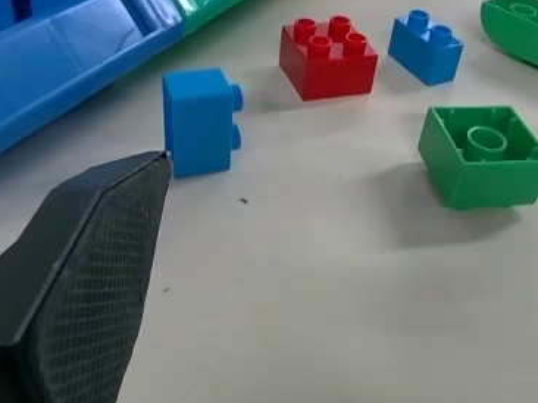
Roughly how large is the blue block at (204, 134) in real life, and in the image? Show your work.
True size ≈ 3.5 cm
Edge pixels: (201, 69), (206, 172)
Size in pixels = √((206 - 201)² + (172 - 69)²) = 103 px
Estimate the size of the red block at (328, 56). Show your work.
True size ≈ 4.2 cm
Edge pixels: (279, 62), (374, 51)
Size in pixels = √((374 - 279)² + (62 - 51)²) = 96 px
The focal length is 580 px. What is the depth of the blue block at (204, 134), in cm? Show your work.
Distance from the camera = focal length · true size / size in pixels = 580 · 3.5 / 103 = 19.7 cm
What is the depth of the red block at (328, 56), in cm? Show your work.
Distance from the camera = focal length · true size / size in pixels = 580 · 4.2 / 96 = 25.4 cm
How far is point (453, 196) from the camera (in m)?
0.190
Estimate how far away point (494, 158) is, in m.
0.191
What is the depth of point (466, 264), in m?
0.178
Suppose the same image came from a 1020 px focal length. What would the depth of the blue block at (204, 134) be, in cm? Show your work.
Distance from the camera = focal length · true size / size in pixels = 1020 · 3.5 / 103 = 34.7 cm
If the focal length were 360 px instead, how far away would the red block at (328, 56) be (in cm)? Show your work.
Distance from the camera = focal length · true size / size in pixels = 360 · 4.2 / 96 = 15.8 cm
